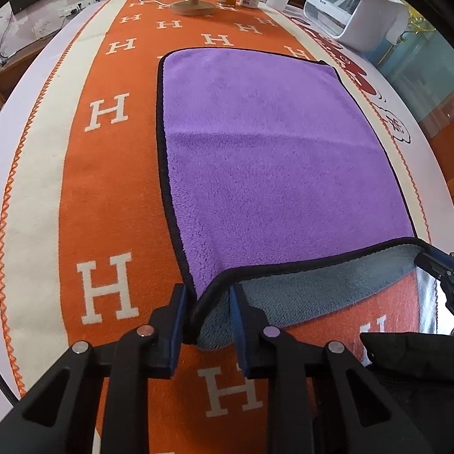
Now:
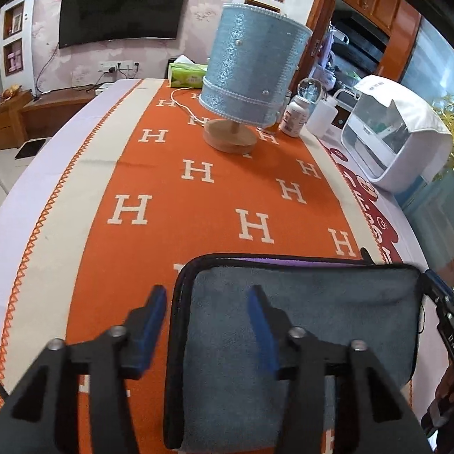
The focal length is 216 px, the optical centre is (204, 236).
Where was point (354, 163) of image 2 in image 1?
[317, 27]
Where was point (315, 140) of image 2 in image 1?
[273, 10]
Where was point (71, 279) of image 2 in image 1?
[82, 81]
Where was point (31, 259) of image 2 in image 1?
[48, 89]
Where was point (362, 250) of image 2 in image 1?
[321, 61]
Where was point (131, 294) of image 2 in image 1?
[127, 72]
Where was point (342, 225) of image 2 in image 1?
[298, 47]
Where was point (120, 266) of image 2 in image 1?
[118, 64]
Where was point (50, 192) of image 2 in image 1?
[56, 61]
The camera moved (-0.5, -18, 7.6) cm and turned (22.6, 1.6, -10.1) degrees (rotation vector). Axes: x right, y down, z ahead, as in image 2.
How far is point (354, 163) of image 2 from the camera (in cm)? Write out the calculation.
Same point in image 1: (317, 27)
Lens distortion: too large to triangulate
Estimated depth ≈ 48.5 cm
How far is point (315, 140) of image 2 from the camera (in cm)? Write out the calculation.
Same point in image 1: (273, 10)
Lens distortion: too large to triangulate
Estimated depth ≈ 48.9 cm
